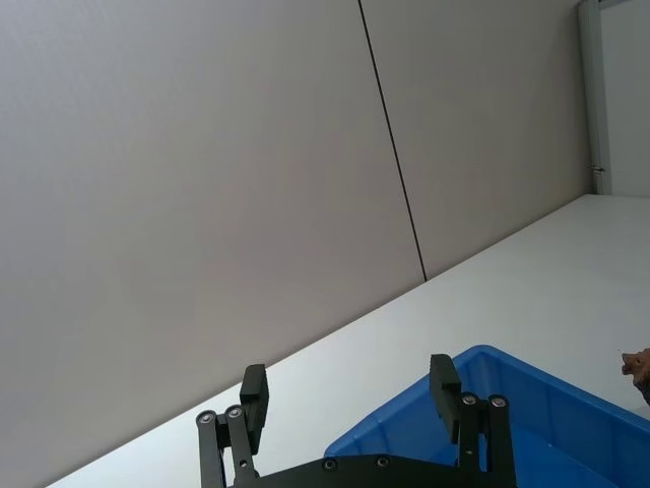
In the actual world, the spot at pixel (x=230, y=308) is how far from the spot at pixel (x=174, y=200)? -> As the crow flies, the spot at pixel (x=230, y=308) to the spot at pixel (x=174, y=200) is 15.4 centimeters.
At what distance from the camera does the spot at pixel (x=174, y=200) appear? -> Seen from the camera, the spot at pixel (x=174, y=200) lies at a depth of 47.0 centimeters.
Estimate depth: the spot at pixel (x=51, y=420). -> The spot at pixel (x=51, y=420) sits 44.4 centimeters from the camera.
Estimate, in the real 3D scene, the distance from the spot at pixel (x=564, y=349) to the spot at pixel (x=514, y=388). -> The distance of the spot at pixel (x=564, y=349) from the spot at pixel (x=514, y=388) is about 13.6 centimeters.
